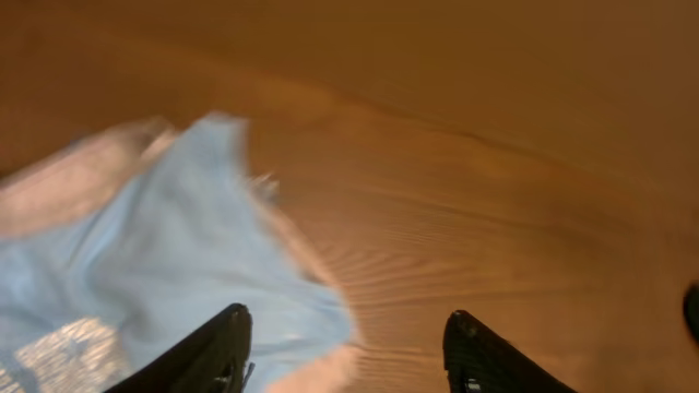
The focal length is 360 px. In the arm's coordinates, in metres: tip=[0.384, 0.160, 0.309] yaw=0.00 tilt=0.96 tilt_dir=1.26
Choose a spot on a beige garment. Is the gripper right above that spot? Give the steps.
Beige garment: at (59, 190)
Going straight down, the gripper lands at: (222, 351)
Offset right in the image ~ -0.144 m
Offset up in the image ~ 0.104 m
Image right, in the arm's axes = (cos(yaw), sin(yaw)) = (cos(0.00), sin(0.00)) = (1.000, 0.000)
Image up, in the arm's axes = (-sin(yaw), cos(yaw)) = (0.000, 1.000)
Move = offset right * image right + offset up * image up = -0.144 * (1.000, 0.000) + 0.104 * (0.000, 1.000) = (-0.144, 0.104) m
Goal = tip + move = (0.384, 0.160) + (-0.144, 0.104) = (0.240, 0.264) m
Distance to move = sqrt((-0.144)**2 + 0.104**2) = 0.178 m
Lined up (within 0.02 m)? 0.178 >= 0.02, so no
